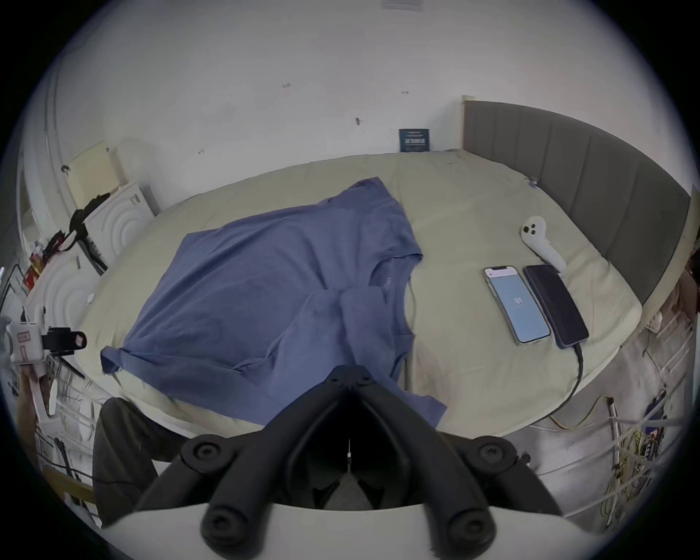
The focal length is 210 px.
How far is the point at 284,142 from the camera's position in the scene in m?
0.977

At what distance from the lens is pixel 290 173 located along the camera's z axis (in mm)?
854

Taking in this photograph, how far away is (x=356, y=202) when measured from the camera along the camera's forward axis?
18.31 inches

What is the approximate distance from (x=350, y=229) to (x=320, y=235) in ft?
0.196

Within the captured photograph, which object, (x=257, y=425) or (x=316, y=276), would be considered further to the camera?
(x=316, y=276)

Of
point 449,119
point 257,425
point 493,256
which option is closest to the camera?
point 257,425

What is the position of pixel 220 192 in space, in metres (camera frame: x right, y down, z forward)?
(-0.692, -0.471, 0.905)

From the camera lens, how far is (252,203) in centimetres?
64.2

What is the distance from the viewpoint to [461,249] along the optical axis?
345 millimetres

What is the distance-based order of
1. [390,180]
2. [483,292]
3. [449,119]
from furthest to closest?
[449,119] > [390,180] > [483,292]

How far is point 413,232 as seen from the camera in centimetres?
39.5

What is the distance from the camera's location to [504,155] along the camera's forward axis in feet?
1.889

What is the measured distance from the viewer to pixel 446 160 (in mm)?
715

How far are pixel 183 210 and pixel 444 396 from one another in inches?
51.30

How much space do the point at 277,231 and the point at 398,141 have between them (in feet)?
3.271

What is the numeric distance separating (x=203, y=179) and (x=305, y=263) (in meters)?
1.341

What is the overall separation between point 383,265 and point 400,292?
0.189 ft

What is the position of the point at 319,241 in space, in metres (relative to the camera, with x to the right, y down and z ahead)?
(-0.057, -0.072, 0.380)

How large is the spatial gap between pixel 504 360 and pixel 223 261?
52.7 cm

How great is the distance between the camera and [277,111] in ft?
2.776

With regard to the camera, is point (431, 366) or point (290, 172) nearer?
point (431, 366)

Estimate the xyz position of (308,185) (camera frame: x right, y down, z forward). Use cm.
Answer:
(-14.6, -33.3, 67.1)

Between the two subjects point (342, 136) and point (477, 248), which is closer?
point (477, 248)
